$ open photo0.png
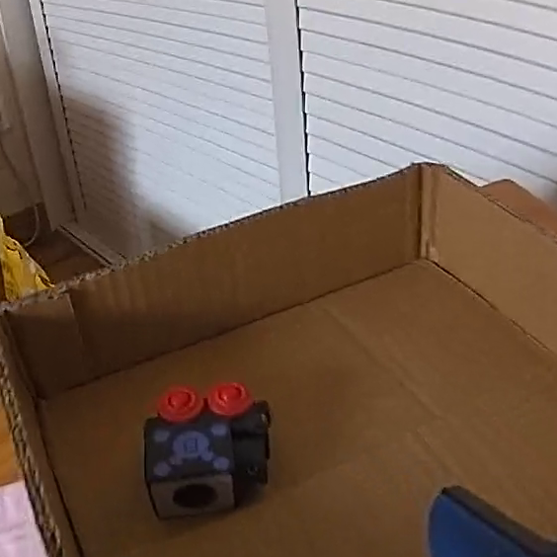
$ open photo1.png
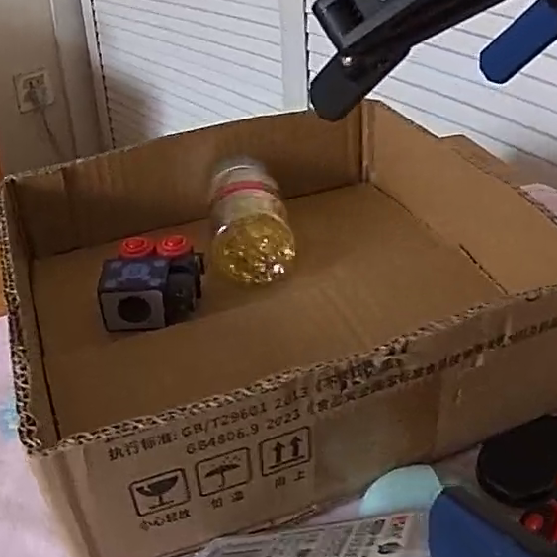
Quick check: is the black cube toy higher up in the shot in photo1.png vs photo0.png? yes
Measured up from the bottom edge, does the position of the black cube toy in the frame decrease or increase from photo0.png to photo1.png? increase
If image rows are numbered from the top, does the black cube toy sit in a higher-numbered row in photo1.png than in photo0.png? no
